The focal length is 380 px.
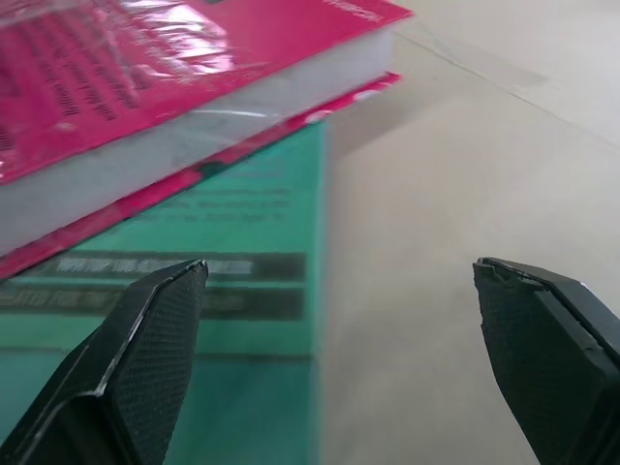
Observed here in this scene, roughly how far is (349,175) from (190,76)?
0.07 m

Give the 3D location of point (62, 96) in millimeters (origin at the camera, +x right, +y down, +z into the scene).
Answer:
(-92, -51, 144)

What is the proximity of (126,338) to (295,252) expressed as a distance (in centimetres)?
6.8

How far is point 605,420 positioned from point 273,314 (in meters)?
0.08

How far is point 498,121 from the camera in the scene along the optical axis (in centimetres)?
19.2

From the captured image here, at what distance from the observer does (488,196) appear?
15.6cm

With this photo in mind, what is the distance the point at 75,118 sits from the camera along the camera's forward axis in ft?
0.44

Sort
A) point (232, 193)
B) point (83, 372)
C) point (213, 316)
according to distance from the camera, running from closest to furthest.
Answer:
point (83, 372), point (213, 316), point (232, 193)

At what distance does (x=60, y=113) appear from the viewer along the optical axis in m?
0.14

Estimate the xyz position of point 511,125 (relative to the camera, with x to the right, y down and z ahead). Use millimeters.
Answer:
(103, -53, 189)

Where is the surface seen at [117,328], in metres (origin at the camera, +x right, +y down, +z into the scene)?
(-0.032, 0.017, 0.066)

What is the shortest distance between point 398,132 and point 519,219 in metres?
0.07

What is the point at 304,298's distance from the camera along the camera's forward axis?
0.375ft

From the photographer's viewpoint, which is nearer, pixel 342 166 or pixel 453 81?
pixel 342 166

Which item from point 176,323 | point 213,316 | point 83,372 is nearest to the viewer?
point 83,372

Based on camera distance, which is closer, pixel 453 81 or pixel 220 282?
pixel 220 282

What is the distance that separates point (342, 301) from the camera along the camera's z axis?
0.12m

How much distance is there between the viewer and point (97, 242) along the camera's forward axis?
0.13 m

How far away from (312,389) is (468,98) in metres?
0.18

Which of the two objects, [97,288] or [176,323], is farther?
[97,288]

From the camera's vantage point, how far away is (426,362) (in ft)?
0.35

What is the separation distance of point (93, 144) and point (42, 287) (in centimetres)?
4.8

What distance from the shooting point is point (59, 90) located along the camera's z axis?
0.481 ft
